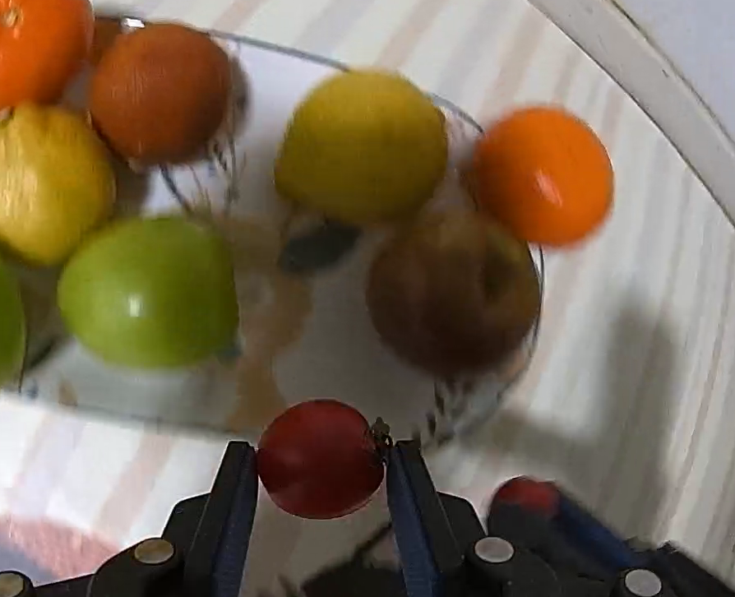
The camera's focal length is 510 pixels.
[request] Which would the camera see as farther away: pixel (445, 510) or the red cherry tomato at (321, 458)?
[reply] red cherry tomato at (321, 458)
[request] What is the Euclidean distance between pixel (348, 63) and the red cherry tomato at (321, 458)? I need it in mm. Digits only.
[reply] 200
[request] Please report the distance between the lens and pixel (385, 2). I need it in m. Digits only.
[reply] 0.253
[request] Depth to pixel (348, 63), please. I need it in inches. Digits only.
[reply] 9.3
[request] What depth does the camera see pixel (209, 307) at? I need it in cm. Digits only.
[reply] 14.9
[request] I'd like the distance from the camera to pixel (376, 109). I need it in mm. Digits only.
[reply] 162
